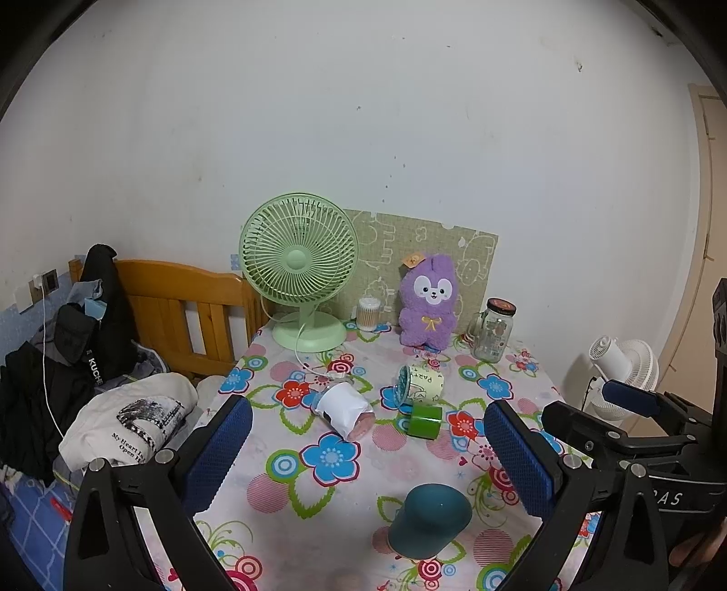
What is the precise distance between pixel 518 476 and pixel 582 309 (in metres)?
0.919

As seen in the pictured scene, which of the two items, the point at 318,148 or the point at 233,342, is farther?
the point at 233,342

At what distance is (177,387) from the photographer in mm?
577

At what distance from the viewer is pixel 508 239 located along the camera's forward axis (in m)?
0.644

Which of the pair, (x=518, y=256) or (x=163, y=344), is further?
(x=163, y=344)

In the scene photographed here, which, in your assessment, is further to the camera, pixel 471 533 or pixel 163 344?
pixel 163 344

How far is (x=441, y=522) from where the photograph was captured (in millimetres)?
185

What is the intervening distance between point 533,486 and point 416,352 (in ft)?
1.909

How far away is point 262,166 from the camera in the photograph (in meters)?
0.580

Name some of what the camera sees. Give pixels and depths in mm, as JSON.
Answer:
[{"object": "white cup", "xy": [341, 409], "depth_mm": 374}, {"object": "small green cup", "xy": [425, 421], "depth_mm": 387}, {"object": "teal cup", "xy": [430, 521], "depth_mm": 186}, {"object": "pale yellow cup", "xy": [420, 384], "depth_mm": 445}]

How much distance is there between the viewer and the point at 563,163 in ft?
1.757

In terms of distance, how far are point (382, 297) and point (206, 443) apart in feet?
2.180

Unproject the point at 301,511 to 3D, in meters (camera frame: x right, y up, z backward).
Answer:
(-0.079, -0.235, -0.273)

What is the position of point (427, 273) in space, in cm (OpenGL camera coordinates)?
(14.4, 10.2, -63.8)

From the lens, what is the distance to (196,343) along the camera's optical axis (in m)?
0.788

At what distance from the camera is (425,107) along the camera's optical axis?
1.678 ft

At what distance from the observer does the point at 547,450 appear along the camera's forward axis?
7.0 cm

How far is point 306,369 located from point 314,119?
57.0 centimetres
